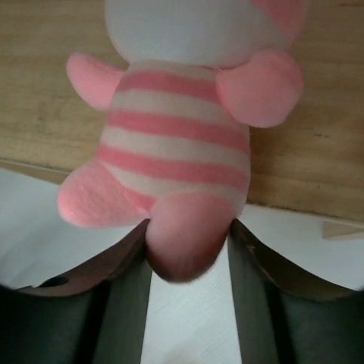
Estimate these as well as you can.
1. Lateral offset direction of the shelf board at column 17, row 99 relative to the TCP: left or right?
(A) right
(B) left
B
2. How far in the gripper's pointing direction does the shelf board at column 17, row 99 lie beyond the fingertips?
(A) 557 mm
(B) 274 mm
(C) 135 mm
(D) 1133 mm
C
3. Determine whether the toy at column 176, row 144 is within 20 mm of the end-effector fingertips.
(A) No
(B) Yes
A
